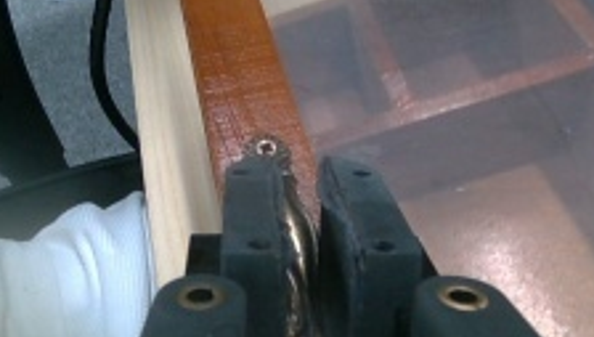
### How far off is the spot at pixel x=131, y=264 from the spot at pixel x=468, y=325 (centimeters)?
27.7 cm

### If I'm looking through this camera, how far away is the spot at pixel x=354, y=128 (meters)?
0.178 m

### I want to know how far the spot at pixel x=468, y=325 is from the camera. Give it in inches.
2.7 in

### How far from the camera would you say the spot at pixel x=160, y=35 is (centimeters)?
32.2 cm

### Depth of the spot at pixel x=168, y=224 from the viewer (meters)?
0.251 m

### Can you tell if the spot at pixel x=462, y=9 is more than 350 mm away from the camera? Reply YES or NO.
NO

